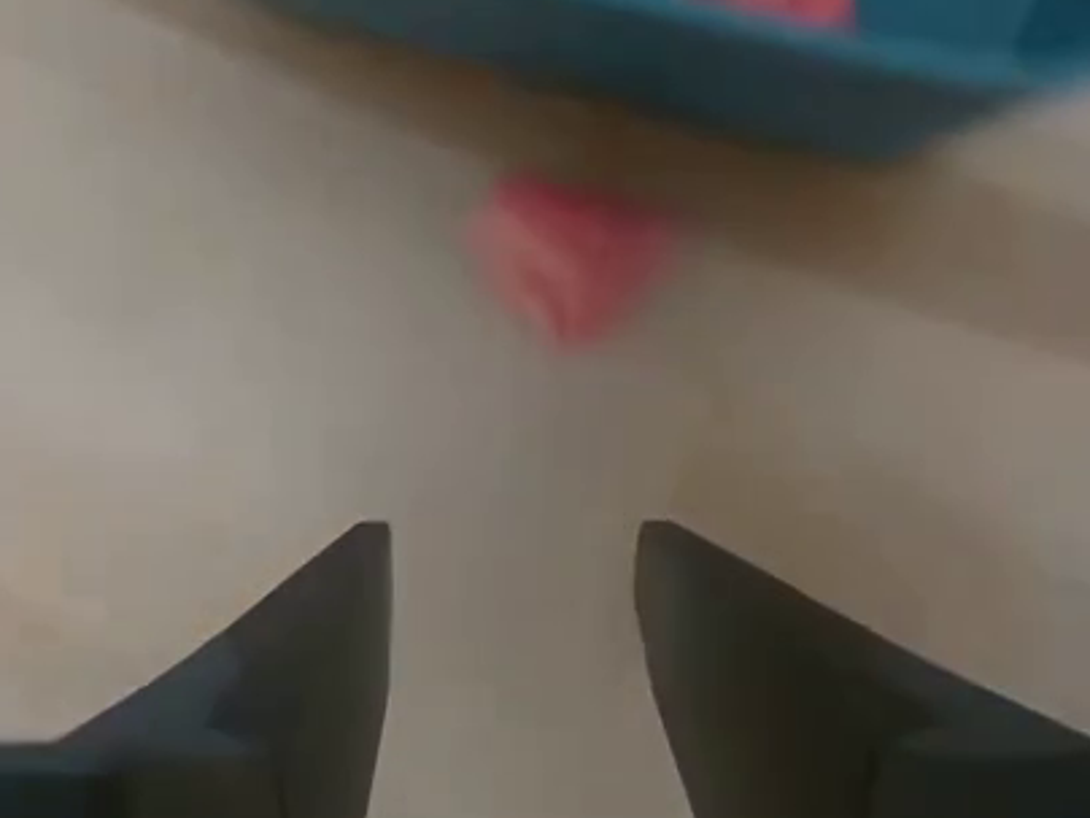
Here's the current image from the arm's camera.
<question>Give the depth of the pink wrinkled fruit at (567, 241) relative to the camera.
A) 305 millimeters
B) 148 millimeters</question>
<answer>B</answer>
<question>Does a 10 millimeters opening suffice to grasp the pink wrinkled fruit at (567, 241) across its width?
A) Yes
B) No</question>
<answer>B</answer>
